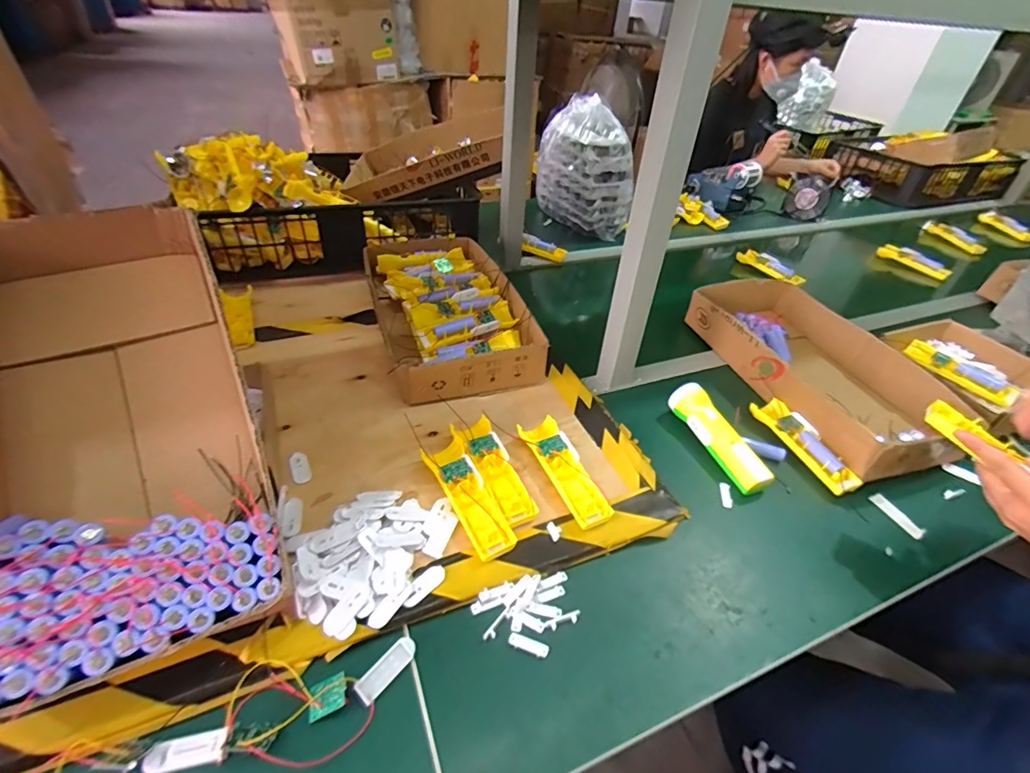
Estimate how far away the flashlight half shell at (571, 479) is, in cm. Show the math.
Edge pixels: (534, 426), (600, 524)
Real size: about 14.5 cm
Size in the image = sqrt((600 - 534)^2 + (524 - 426)^2) = 118 px
Focal length: about 470 px
Depth = focal length * real size / size in the image = 470 * 14.5 / 118 = 57.8 cm
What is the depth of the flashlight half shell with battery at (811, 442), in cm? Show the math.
Edge pixels: (765, 404), (854, 490)
Real size: about 17.2 cm
Size in the image = sqrt((854 - 765)^2 + (490 - 404)^2) = 124 px
Depth = focal length * real size / size in the image = 470 * 17.2 / 124 = 65.2 cm
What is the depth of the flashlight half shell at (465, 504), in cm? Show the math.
Edge pixels: (441, 450), (500, 554)
Real size: about 13.8 cm
Size in the image = sqrt((500 - 441)^2 + (554 - 450)^2) = 120 px
Depth = focal length * real size / size in the image = 470 * 13.8 / 120 = 54.0 cm
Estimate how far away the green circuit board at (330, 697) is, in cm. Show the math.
Edge pixels: (344, 672), (309, 723)
Real size: about 5.2 cm
Size in the image = sqrt((344 - 309)^2 + (723 - 672)^2) = 62 px
Depth = focal length * real size / size in the image = 470 * 5.2 / 62 = 39.4 cm
